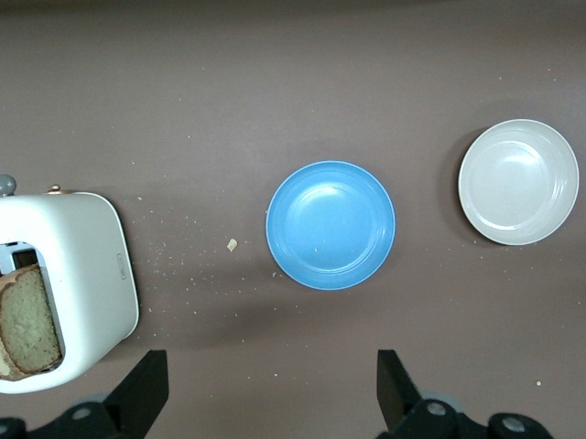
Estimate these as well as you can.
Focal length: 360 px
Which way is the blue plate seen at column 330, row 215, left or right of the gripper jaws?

right

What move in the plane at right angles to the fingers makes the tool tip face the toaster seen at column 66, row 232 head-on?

25 cm left, 3 cm up

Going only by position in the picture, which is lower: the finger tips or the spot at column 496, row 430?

the spot at column 496, row 430

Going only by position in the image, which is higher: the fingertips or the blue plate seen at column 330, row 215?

the blue plate seen at column 330, row 215

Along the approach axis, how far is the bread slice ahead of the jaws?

around 19 cm

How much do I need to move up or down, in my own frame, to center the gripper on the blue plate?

4 cm up

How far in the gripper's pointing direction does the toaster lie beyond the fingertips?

around 24 cm

